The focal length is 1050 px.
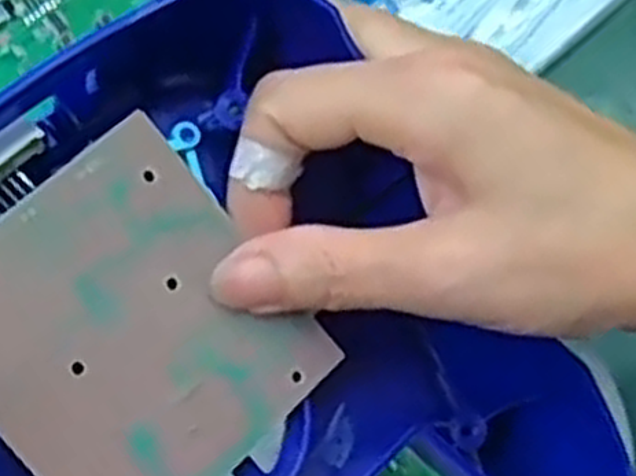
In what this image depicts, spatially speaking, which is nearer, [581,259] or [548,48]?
[581,259]

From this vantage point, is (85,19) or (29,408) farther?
(85,19)

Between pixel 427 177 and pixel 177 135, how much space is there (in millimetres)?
68

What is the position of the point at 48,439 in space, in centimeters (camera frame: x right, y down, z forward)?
(-6.0, 4.5, 23.0)

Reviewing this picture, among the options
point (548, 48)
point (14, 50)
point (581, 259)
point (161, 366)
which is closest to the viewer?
point (581, 259)

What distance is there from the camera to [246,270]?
0.818 feet

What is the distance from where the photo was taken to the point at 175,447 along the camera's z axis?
0.792ft

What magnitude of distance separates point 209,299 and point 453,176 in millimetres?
66

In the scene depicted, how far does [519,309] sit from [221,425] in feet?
0.246

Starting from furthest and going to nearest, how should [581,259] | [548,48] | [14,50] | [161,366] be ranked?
[548,48]
[14,50]
[161,366]
[581,259]

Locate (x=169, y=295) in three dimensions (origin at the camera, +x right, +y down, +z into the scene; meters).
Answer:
(-0.035, 0.014, 0.249)

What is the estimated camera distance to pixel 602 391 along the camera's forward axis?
0.867 feet

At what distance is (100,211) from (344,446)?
8.8 centimetres

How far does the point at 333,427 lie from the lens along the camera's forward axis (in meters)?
0.273

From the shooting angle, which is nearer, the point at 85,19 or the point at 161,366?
the point at 161,366

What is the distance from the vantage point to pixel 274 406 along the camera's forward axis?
0.839ft

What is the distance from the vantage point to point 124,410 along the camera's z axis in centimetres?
23.8

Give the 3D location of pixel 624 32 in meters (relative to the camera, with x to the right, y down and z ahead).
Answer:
(0.128, -0.086, 0.452)

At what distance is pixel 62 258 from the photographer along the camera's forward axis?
23.7 centimetres

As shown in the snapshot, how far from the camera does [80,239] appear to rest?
0.241 meters

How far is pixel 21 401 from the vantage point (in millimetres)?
229

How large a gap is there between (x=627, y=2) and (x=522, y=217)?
0.263 m

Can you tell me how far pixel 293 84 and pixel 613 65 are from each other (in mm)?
239
